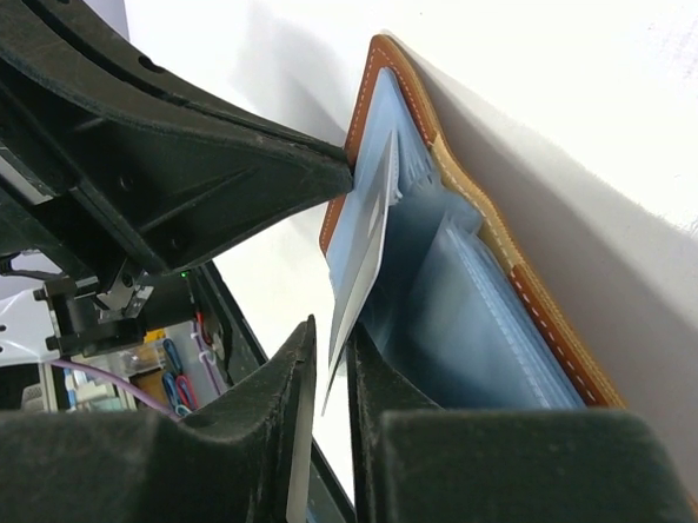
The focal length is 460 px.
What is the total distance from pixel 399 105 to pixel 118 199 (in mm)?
98

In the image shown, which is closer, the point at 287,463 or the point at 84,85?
the point at 287,463

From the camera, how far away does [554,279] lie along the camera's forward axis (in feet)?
0.38

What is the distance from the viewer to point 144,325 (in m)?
0.48

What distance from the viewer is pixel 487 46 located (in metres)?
0.12

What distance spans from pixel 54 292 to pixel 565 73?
45.8cm

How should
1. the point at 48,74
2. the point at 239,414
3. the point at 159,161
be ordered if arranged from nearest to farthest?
the point at 239,414, the point at 48,74, the point at 159,161

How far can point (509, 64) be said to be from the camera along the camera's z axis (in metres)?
0.11

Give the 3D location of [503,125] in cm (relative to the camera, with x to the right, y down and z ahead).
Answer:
(4.0, -3.5, 11.9)

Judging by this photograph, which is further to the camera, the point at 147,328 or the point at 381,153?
the point at 147,328

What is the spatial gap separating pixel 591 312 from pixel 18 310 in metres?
0.46

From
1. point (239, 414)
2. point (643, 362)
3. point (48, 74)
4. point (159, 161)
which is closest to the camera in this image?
point (239, 414)

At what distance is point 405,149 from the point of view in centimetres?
13.2

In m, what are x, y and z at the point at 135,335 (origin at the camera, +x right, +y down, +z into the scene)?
(-0.215, 0.075, 0.464)

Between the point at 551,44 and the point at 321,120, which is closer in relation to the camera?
the point at 551,44

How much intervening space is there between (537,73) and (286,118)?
145 mm

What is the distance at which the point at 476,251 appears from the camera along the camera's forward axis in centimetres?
10.4

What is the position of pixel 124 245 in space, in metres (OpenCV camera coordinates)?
(-0.081, -0.006, 0.166)

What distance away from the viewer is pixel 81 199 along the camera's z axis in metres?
0.15

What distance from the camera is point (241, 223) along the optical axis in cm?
17.9

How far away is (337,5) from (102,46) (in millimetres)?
82

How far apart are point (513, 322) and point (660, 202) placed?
1.47 inches

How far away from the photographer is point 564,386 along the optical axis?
0.281 ft
